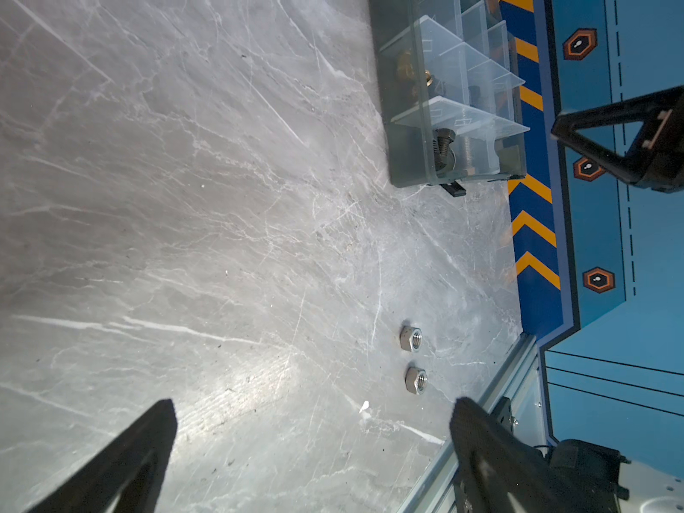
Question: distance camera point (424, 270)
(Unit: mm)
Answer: About 346mm.

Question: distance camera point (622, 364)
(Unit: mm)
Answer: About 592mm.

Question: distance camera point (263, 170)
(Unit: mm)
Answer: About 197mm.

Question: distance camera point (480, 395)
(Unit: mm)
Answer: About 456mm.

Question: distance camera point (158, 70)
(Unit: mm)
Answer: About 150mm.

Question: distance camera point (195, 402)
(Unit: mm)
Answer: About 161mm.

